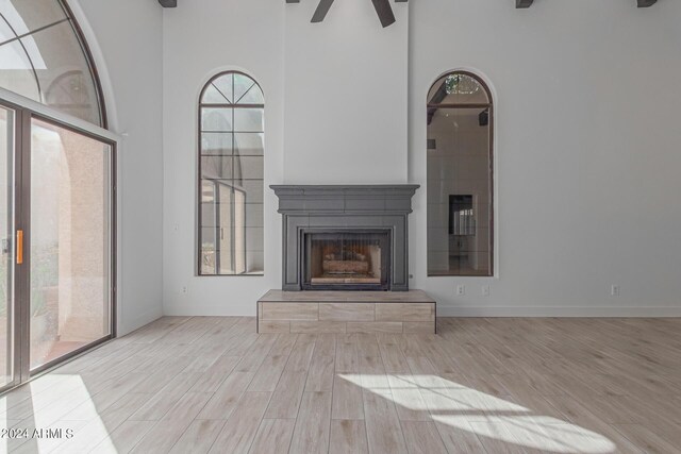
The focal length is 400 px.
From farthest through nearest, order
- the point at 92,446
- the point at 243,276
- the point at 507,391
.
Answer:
the point at 243,276 > the point at 507,391 > the point at 92,446

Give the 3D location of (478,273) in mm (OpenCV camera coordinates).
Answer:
(1703, 579, 4930)

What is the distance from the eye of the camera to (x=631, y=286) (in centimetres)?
484

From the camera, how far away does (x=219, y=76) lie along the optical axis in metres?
5.05

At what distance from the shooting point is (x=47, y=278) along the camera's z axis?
124 inches

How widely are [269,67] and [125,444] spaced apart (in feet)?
14.0

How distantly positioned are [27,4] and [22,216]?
1607 millimetres

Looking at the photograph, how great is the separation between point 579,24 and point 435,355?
437cm

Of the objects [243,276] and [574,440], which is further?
[243,276]

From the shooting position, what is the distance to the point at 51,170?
3.19 m

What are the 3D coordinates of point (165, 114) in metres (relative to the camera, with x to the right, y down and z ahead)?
(-2.17, -1.40, 4.95)

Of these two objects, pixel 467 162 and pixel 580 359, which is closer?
pixel 580 359

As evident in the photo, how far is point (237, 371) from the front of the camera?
10.1ft

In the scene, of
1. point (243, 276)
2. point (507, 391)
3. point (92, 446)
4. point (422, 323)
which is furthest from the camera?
point (243, 276)

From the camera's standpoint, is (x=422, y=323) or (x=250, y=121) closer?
(x=422, y=323)

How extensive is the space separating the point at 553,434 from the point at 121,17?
508cm

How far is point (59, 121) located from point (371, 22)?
11.3ft

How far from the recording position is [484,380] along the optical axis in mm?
2885

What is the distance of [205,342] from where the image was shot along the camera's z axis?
3.82 meters

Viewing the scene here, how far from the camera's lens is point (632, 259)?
4848mm

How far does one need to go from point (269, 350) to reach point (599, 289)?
4.00 m

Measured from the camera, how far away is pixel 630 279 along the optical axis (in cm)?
484

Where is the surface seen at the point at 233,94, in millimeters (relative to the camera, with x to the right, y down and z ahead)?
(-1354, -1685, 5051)
